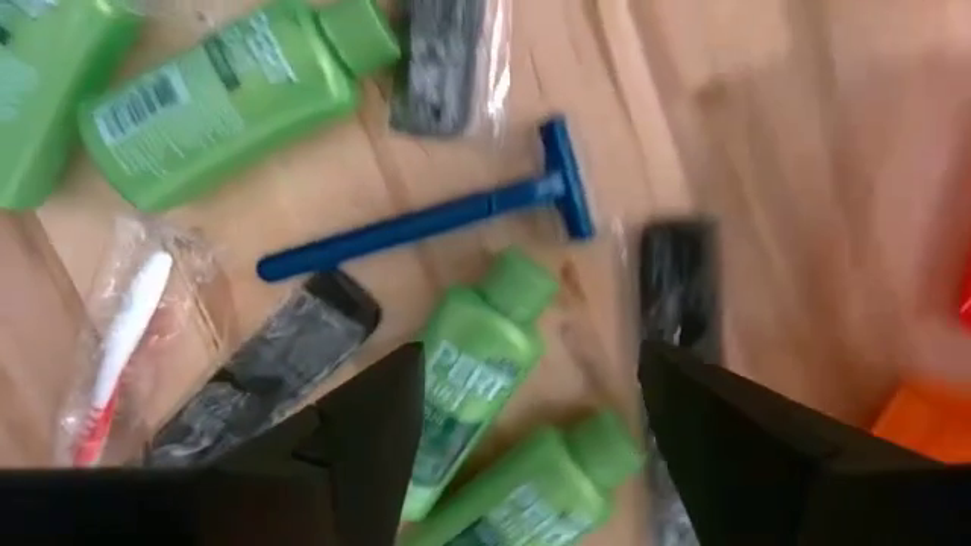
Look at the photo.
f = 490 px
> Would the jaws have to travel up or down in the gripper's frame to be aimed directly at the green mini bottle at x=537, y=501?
down
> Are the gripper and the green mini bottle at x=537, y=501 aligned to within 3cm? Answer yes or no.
no
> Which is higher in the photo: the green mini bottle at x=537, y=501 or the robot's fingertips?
the robot's fingertips
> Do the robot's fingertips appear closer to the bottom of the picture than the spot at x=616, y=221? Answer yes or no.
yes
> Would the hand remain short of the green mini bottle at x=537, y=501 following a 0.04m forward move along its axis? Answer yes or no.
no
